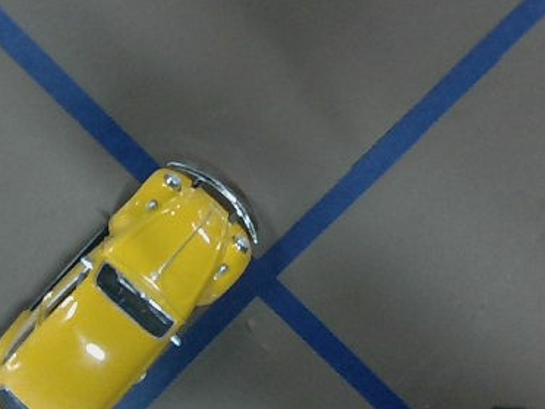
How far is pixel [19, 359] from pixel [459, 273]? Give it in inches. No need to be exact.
6in.
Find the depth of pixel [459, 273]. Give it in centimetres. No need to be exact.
24cm.
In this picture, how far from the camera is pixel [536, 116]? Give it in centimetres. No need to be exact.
23cm.
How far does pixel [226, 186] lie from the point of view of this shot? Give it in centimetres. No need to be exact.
23cm.
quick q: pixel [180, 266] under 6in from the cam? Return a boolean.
False
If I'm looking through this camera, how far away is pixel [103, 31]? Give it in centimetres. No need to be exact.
22cm.
